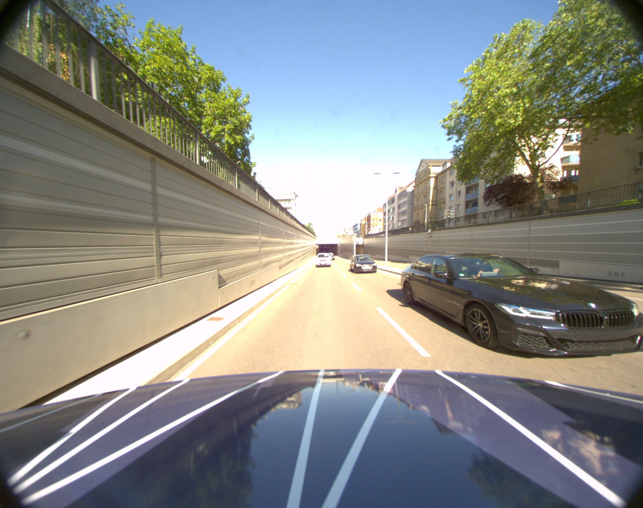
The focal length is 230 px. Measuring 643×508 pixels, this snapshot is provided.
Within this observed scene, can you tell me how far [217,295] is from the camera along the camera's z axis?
5821mm

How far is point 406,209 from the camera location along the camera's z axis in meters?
73.7

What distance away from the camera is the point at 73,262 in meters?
2.55

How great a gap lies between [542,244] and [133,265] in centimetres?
2043

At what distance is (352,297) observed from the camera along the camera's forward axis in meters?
8.41

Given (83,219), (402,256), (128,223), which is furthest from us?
(402,256)

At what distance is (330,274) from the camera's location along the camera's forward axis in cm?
1809

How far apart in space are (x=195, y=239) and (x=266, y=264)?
19.1 ft

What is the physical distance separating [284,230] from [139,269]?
12470 mm

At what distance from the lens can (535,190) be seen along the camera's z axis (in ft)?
87.4

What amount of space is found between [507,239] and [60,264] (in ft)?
74.5

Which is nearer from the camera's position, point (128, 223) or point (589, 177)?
point (128, 223)

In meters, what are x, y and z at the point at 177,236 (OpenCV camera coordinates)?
(-2.78, -0.39, 4.31)

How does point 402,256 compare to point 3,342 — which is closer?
point 3,342

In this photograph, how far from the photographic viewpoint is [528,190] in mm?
26294

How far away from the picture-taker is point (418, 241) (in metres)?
33.9

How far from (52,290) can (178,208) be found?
236 centimetres

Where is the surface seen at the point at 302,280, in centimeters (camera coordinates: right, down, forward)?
(-132, 156, 1463)

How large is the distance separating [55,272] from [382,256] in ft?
182

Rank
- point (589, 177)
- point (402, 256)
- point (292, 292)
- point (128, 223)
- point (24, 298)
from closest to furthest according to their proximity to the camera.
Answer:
point (24, 298)
point (128, 223)
point (292, 292)
point (589, 177)
point (402, 256)

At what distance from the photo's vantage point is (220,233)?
239 inches

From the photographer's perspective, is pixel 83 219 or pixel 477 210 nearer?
pixel 83 219

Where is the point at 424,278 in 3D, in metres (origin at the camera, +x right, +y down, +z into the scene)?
(2.42, 0.52, 5.40)
